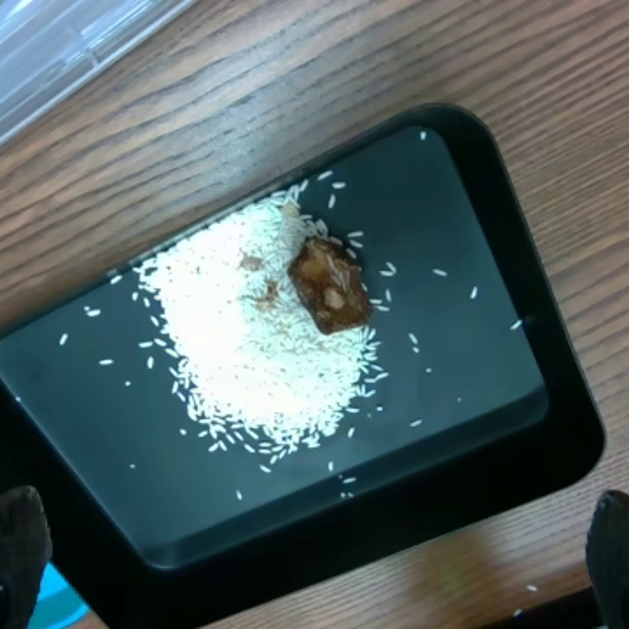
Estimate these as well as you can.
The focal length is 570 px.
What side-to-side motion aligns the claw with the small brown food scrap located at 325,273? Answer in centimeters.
Right 0.4 centimeters
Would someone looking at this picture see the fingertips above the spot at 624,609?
Yes
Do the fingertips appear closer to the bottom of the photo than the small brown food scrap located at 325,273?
Yes
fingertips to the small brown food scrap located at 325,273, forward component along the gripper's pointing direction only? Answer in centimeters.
16.0 centimeters
